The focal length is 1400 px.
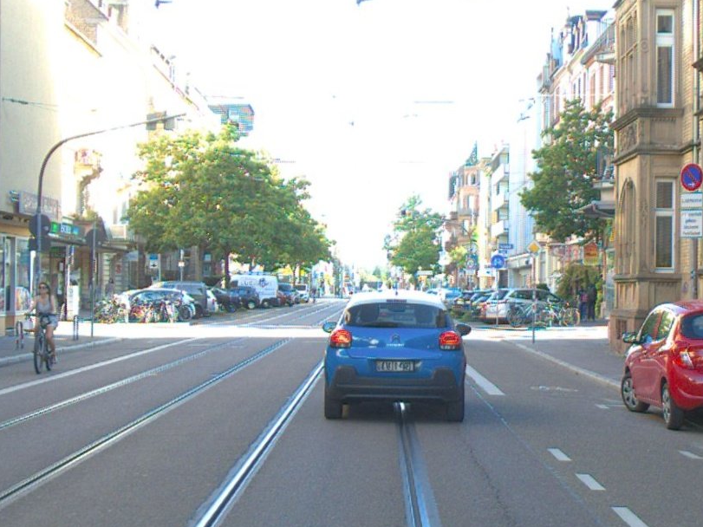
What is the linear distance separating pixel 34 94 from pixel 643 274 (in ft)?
62.5

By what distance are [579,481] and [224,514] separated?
315 centimetres

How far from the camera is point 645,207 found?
3190cm

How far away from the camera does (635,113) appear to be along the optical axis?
32094 millimetres

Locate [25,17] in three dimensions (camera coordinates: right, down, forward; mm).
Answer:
(-9168, -6602, 40125)

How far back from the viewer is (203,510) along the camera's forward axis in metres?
9.82

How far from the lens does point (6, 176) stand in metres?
38.2

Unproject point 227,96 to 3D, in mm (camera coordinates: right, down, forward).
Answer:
(-4491, -5772, 51342)

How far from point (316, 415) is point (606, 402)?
5.24 m

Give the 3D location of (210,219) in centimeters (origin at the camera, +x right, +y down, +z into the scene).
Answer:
(-766, -225, 7675)

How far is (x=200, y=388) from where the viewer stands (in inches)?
854

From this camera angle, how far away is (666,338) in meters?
17.2

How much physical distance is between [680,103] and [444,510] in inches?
935

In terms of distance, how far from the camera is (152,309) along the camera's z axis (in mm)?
58992

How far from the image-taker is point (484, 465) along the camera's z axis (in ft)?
40.3

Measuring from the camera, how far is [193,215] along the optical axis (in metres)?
76.6

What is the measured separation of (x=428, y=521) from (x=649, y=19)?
24.5 meters

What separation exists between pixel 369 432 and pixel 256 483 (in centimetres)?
393
